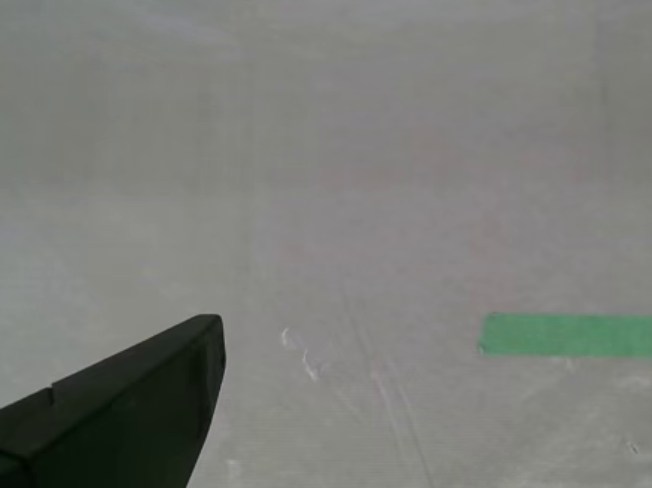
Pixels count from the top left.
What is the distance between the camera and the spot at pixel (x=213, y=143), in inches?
11.4 inches.
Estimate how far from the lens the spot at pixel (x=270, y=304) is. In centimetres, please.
27.3 centimetres.
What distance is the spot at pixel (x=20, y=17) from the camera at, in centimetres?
31.5 centimetres.
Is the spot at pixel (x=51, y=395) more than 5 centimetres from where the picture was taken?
Yep.
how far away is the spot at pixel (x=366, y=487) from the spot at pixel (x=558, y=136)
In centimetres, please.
18.7 centimetres.
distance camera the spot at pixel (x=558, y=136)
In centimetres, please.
27.2 centimetres.
